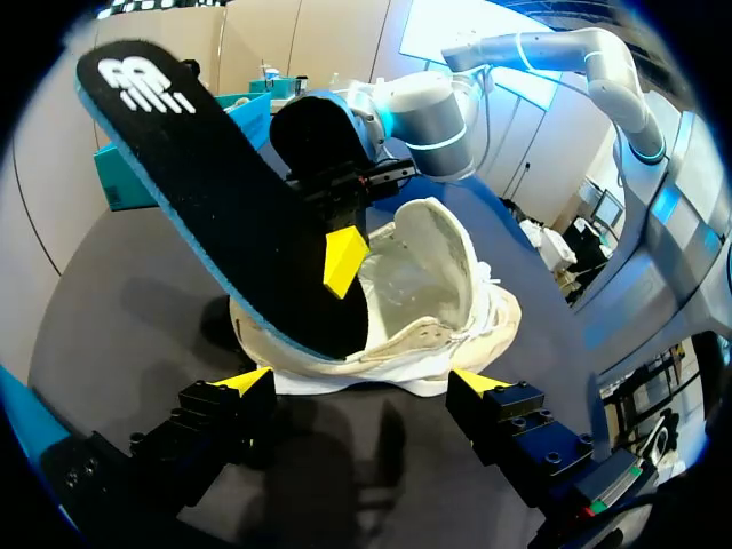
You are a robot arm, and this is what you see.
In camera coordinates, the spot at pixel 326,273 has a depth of fourteen centimetres.
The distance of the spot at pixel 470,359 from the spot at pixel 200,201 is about twenty-one centimetres.
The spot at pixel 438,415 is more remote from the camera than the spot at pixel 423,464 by three centimetres.
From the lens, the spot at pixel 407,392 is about twenty-one centimetres away.
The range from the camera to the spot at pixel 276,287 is ten centimetres.
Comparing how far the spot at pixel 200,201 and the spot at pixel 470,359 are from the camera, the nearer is the spot at pixel 200,201.
